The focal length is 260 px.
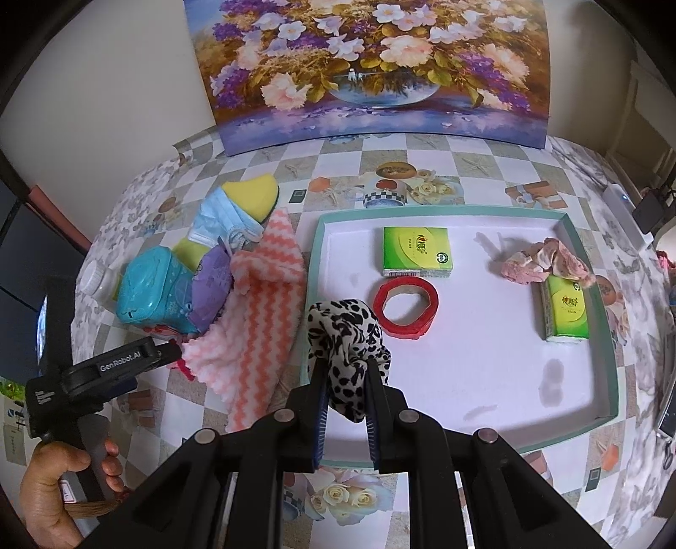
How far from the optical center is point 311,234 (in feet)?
0.950

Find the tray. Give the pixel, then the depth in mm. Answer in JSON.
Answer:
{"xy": [465, 380], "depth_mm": 192}

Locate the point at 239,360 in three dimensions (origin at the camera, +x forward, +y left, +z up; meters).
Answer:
(0.228, 0.098, -0.060)

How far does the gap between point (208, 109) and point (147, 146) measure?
0.861 feet

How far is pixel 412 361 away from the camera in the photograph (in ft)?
0.685

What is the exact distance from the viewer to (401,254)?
226 millimetres

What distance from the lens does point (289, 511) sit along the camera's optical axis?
6.73 inches

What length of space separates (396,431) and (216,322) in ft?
0.784

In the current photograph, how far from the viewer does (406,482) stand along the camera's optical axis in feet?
0.553

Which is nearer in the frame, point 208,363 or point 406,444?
point 406,444

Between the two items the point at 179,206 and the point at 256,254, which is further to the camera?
the point at 179,206

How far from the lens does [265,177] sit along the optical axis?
12.25 inches

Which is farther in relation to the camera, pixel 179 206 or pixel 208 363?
pixel 179 206

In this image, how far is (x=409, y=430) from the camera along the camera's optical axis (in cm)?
7.1

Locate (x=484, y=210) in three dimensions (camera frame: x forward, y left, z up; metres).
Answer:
(0.233, -0.150, 0.092)

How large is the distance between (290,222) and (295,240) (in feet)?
0.134

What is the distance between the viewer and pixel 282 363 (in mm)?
224

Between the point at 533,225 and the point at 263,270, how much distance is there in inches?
11.97
